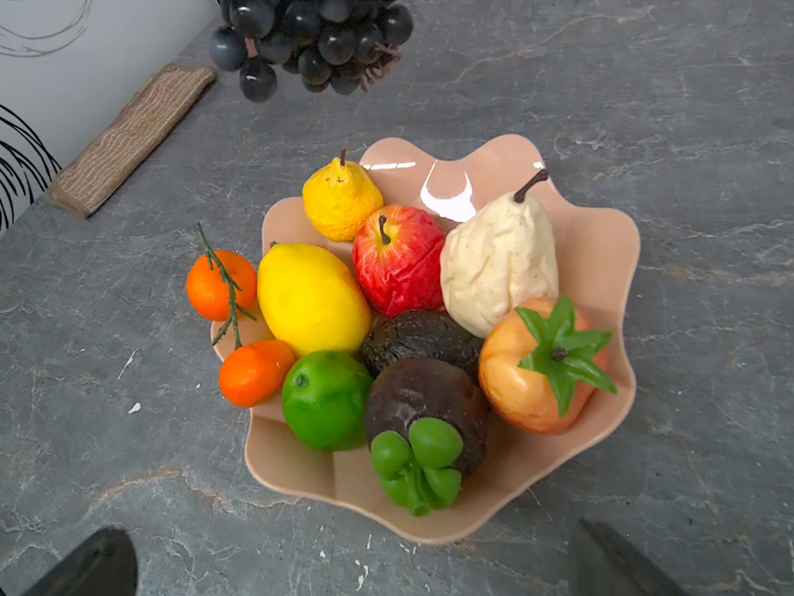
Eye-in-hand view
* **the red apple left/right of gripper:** right
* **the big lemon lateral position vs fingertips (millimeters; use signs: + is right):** -19
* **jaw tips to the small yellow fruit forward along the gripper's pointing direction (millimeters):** 242
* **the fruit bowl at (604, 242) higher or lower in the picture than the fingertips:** higher
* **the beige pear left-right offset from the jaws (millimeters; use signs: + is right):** 79
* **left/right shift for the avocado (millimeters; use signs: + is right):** 43
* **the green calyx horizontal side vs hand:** right
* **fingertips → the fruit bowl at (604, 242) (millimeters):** 231
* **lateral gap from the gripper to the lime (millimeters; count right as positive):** -10
